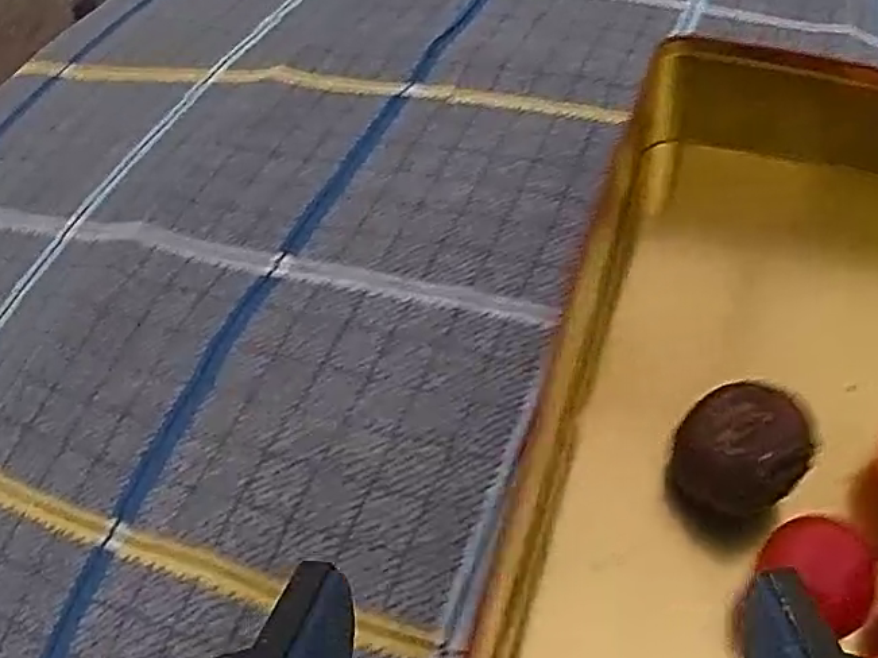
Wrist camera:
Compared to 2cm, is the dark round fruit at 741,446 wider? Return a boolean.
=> true
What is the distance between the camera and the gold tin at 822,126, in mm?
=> The camera is 282mm from the gold tin at 822,126.
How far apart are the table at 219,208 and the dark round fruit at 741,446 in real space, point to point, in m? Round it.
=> Close to 0.21m.
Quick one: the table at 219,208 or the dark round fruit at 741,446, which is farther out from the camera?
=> That would be the table.
